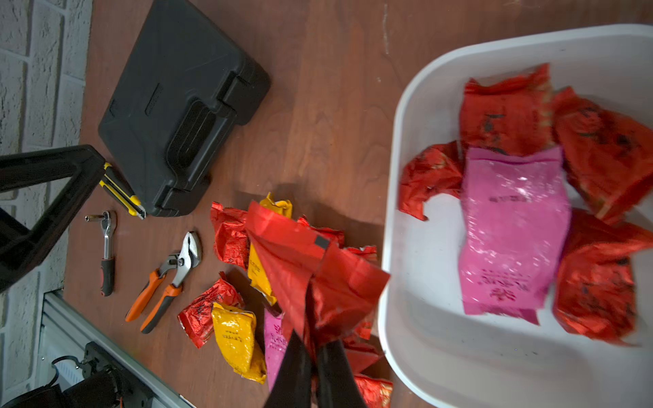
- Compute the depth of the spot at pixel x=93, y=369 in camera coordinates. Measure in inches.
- Looks like 17.4 in.
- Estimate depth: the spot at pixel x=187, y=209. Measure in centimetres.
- That's 34.3 cm.
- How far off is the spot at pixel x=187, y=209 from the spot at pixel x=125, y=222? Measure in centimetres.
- Somewhere around 18.9 cm.
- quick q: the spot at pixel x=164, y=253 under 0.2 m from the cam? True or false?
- false
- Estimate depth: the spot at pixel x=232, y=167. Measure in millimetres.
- It's about 324 mm away.
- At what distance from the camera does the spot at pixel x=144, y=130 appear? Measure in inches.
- 11.7 in, roughly.
